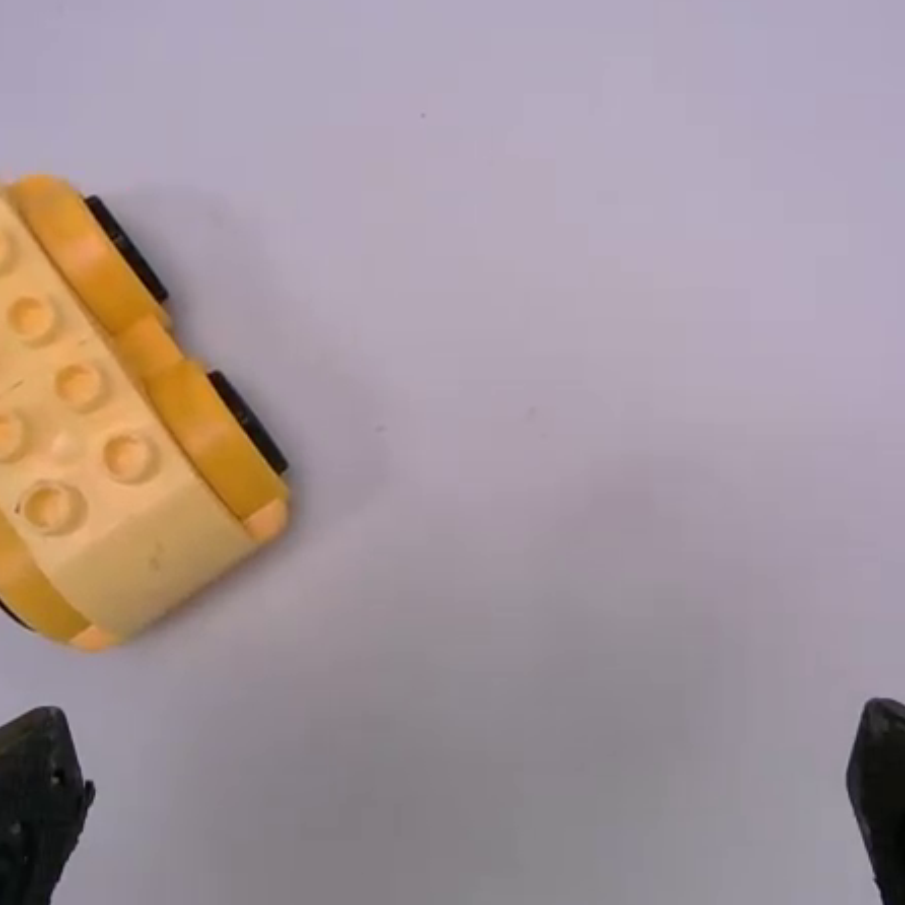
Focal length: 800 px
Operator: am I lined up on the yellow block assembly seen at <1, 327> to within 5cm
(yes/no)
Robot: No.
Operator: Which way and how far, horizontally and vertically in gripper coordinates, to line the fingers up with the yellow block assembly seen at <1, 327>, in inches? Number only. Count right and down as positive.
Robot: -3.4, -1.2
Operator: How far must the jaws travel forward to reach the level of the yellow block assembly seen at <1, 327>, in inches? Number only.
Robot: 2.8
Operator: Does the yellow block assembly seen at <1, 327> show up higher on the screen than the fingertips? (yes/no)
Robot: Yes.
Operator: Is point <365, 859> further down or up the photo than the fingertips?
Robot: Down.
